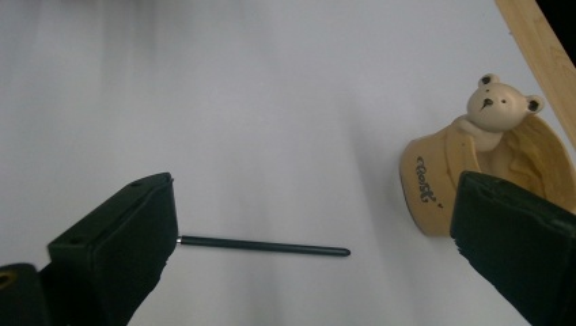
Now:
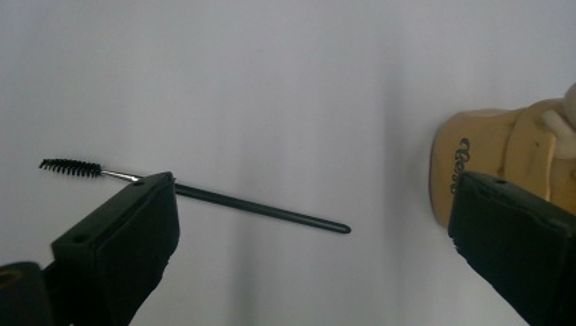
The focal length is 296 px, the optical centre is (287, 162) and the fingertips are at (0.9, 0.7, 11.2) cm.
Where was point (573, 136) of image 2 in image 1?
[483, 133]
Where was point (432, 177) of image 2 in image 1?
[407, 195]
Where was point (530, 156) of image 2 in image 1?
[462, 154]
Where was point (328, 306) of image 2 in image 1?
out of view
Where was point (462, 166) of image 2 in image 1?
[423, 177]
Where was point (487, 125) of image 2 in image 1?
[430, 143]
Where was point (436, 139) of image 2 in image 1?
[401, 164]
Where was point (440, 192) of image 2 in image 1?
[417, 205]
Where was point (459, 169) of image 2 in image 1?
[422, 180]
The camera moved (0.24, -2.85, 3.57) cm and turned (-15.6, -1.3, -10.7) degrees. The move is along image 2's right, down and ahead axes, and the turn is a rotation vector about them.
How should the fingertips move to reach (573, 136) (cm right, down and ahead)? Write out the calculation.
In image 1: (483, 133)
Lens distortion: small
With the camera's turn undone = (483, 133) rotated by (15.6, 1.3, 10.7) degrees = (513, 88)
Parallax in x = 513 - 573 = -60 px
Pixels from centre = 513 - 287 = 226 px
Depth = (focal length × move right - pixels from centre × move ahead) / parallax = (296 × 0.24 - 226 × 3.57) / (-60) = (71.04 - 806.82) / (-60) = -735.78 / (-60) = 12.3 cm
Right of the camera = (x - centre x) × depth / focal length = (573 - 287) × 12.3 / 296 = 11.9 cm
Down from the camera = (y - centre y) × depth / focal length = (136 - 162) × 12.3 / 296 = -1.1 cm
From the fingertips = (right, down, depth) - fingertips = (11.9, -1.1, 12.3) - (0.9, 0.7, 11.2) = (11.0, -1.8, 1.1) cm
Between the fingers? no
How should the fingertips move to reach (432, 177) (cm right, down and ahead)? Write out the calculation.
In image 1: (407, 195)
Lens distortion: small
With the camera's turn undone = (407, 195) rotated by (15.6, 1.3, 10.7) degrees = (414, 137)
Parallax in y = 137 - 177 = -40 px
Pixels from centre = 137 - 162 = -25 px
Depth = (focal length × move down - pixels from centre × move ahead) / parallax = (296 × (-2.85) - (-25) × 3.57) / (-40) = (-843.6 - (-89.25)) / (-40) = -754.35 / (-40) = 18.9 cm
Right of the camera = (x - centre x) × depth / focal length = (432 - 287) × 18.9 / 296 = 9.3 cm
Down from the camera = (y - centre y) × depth / focal length = (177 - 162) × 18.9 / 296 = 1.0 cm
From the fingertips = (right, down, depth) - fingertips = (9.3, 1.0, 18.9) - (0.9, 0.7, 11.2) = (8.4, 0.3, 7.7) cm
Between the fingers? no
